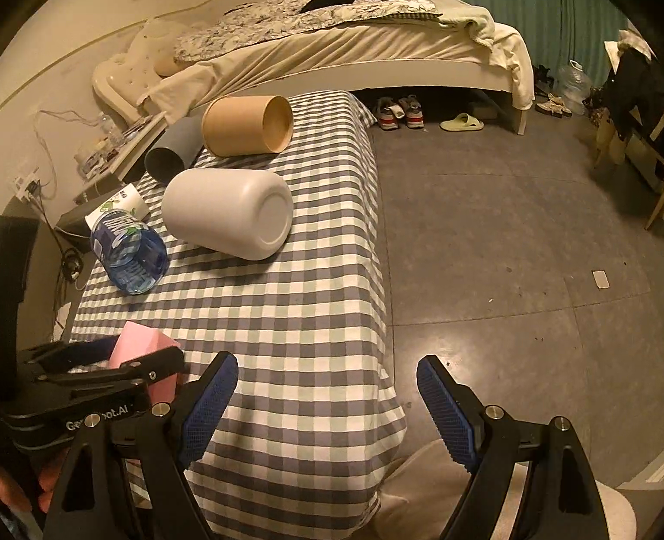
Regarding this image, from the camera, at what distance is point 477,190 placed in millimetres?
874

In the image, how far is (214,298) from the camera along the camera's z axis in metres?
0.204

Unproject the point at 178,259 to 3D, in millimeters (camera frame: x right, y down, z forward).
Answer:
(-156, -13, 241)

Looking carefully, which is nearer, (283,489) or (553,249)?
(283,489)

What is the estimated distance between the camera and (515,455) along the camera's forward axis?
4.7cm

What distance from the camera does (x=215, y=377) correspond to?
90 mm

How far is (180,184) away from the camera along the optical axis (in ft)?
0.617

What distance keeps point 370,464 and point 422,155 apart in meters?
1.154

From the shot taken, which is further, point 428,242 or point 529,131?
point 529,131

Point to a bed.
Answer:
(350, 45)

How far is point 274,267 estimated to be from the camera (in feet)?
0.677

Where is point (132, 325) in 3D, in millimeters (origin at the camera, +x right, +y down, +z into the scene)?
(-144, 38, 150)

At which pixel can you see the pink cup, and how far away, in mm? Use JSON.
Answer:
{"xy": [141, 344], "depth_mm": 143}

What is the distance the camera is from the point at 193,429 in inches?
2.59

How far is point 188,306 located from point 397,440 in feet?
0.657

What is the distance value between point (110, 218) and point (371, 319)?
11.19 inches

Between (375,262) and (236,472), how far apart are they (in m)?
0.204

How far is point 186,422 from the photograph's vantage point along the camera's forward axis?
64 mm

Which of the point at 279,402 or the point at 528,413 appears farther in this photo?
the point at 528,413
